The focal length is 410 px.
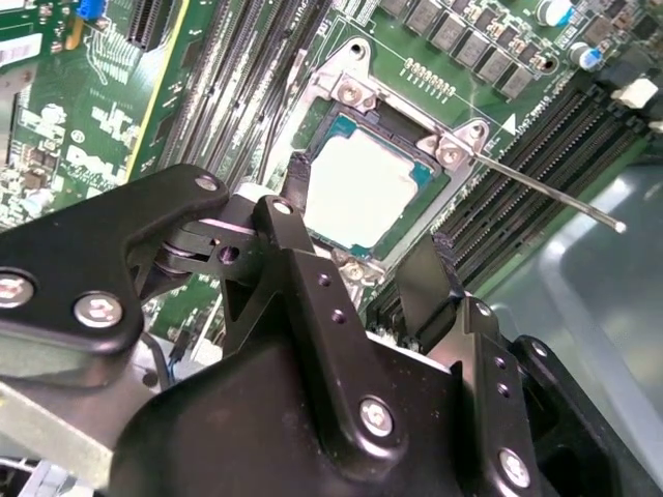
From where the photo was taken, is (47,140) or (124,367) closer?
(124,367)

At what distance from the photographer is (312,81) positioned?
15.2 centimetres

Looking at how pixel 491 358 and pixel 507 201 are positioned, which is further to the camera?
pixel 507 201

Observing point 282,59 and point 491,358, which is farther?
point 282,59

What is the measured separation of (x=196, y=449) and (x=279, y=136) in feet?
0.436

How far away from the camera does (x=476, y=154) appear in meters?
0.161

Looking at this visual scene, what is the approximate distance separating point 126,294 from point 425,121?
124 millimetres

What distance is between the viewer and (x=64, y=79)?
0.157 meters

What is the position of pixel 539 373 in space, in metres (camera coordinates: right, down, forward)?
(0.053, 0.032, 0.103)

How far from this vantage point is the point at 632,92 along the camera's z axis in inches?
5.29

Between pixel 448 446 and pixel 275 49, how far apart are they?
0.136m

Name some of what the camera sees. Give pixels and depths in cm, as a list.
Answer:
- thin locking lever (539, 185): 12.5 cm

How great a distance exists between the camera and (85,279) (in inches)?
2.47

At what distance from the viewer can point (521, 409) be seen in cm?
8.1

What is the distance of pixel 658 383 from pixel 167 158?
0.631ft

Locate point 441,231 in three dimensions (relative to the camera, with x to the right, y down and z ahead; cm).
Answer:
(5.1, -0.7, 18.6)

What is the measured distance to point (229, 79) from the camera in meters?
0.152

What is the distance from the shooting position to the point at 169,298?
222mm
